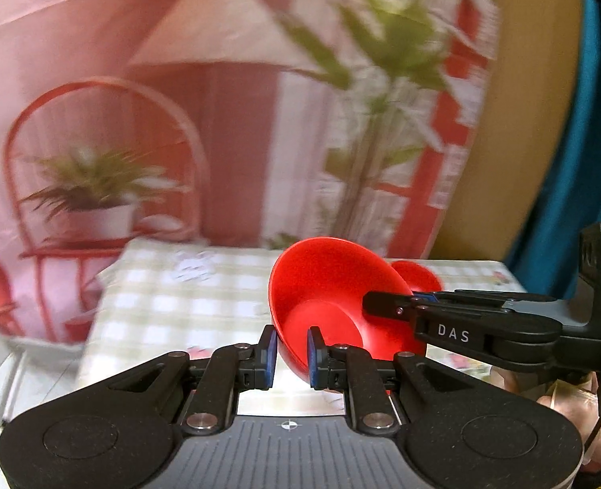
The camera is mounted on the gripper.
Question: Estimate the real-world distance between the spot at (242, 225) and the checked tablecloth at pixel (168, 294). (Unit: mm)
Answer: 197

Question: What is the depth value of the large red bowl at pixel (328, 294) in mm?
Answer: 194

Question: Given the spot at (242, 225) and the spot at (229, 130), return the one farther from the camera.
Answer: spot at (242, 225)

Question: How far away does the checked tablecloth at pixel (168, 294) sit from the point where this was shot in mm?
Answer: 433

Question: Estimate, in the real 3D scene, the distance from the spot at (79, 125) to the large red bowl at pixel (328, 294). (Unit: mm)
Answer: 447

Question: Report the depth value at the spot at (355, 116). (Unit: mm)
Answer: 448

Question: what is distance between the spot at (355, 116) and the spot at (219, 397)
(Unit: mm)
Answer: 468

Question: Now determine: the spot at (155, 20) or the spot at (393, 439), which is farther from the camera?
Answer: spot at (155, 20)

